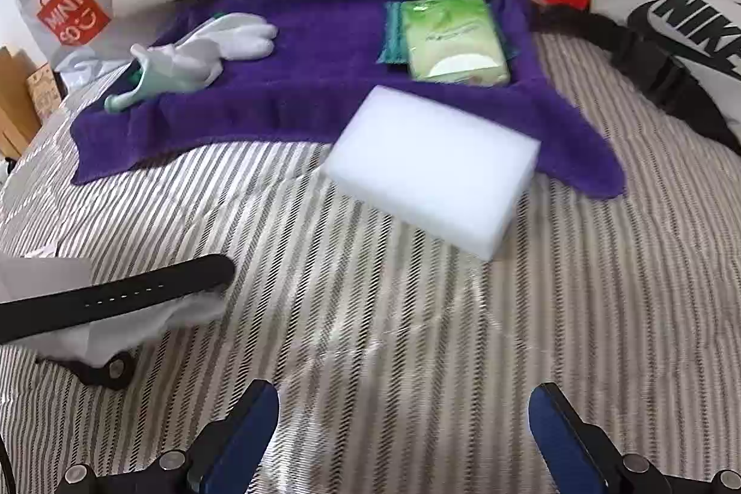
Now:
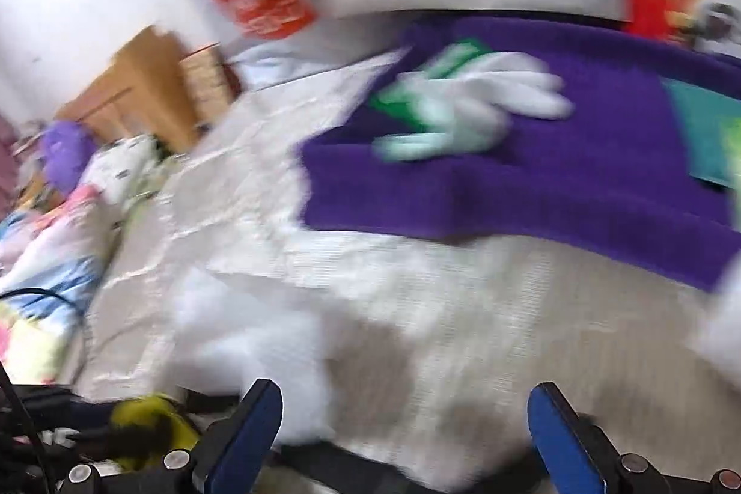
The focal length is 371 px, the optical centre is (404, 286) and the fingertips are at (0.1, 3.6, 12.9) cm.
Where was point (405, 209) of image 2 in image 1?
[126, 146]
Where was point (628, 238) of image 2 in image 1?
[293, 116]
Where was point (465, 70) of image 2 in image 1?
[191, 34]
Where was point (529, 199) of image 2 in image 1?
[212, 110]
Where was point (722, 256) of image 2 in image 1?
[361, 100]
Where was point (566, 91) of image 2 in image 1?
[278, 33]
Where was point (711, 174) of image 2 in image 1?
[395, 56]
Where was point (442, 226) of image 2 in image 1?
[146, 150]
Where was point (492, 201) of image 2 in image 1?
[180, 120]
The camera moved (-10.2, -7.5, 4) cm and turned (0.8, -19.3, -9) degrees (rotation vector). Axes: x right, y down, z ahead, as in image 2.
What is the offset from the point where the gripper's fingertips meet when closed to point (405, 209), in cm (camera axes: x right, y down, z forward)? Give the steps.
Match in image 1: (126, 146)
Lens distortion: too large to triangulate
Depth by eye ≈ 20.1 cm
Right of the camera = (x - centre x) × depth / focal length = (405 - 404) × 20.1 / 371 = 0.1 cm
Down from the camera = (y - centre y) × depth / focal length = (209 - 286) × 20.1 / 371 = -4.2 cm
Offset = (right, down, depth) - fingertips = (0.1, -4.2, 20.1) - (0.1, 3.6, 12.9) = (0.0, -7.8, 7.2) cm
Would the fingertips close on that exact spot? no
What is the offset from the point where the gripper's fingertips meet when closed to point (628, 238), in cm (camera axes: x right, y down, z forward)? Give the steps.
Match in image 1: (293, 116)
Lens distortion: too large to triangulate
Depth by eye ≈ 15.7 cm
Right of the camera ≈ 11.0 cm
Down from the camera ≈ -2.4 cm
Offset = (right, down, depth) - fingertips = (11.0, -2.4, 15.7) - (0.1, 3.6, 12.9) = (10.9, -6.0, 2.8) cm
Would the fingertips close on that exact spot? no
